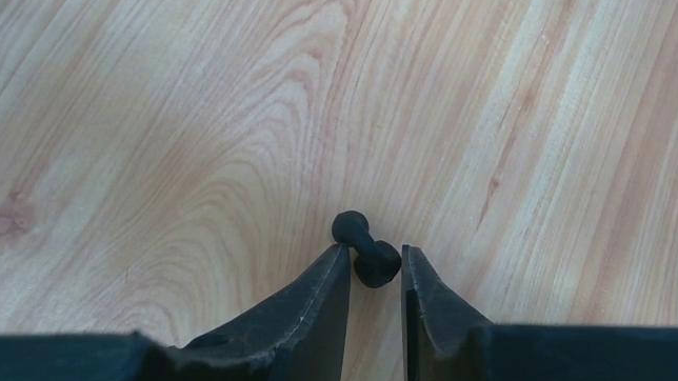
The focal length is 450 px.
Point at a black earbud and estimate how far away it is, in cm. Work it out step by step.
Location: (376, 264)
Endpoints: (339, 213), (390, 281)
Apparent span = √((390 - 339)² + (281 - 213)²) = 85 px
Physical span ≈ 2.9 cm
Distance from the camera = focal length · physical span / apparent span = 450 · 2.9 / 85 = 15.4 cm
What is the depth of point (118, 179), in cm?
14.0
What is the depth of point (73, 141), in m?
0.138
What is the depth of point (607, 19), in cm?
19.4
